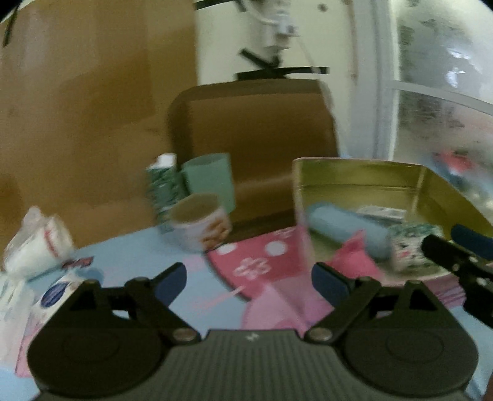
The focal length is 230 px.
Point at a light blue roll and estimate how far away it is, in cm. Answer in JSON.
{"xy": [348, 228], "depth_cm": 28.2}
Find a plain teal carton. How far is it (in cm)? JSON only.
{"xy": [209, 179], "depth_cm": 37.3}
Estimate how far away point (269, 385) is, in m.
0.039
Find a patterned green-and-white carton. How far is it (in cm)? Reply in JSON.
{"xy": [165, 188], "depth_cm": 35.5}
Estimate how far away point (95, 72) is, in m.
0.267
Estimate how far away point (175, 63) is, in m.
0.321
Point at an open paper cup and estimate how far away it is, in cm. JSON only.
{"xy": [200, 225], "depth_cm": 29.4}
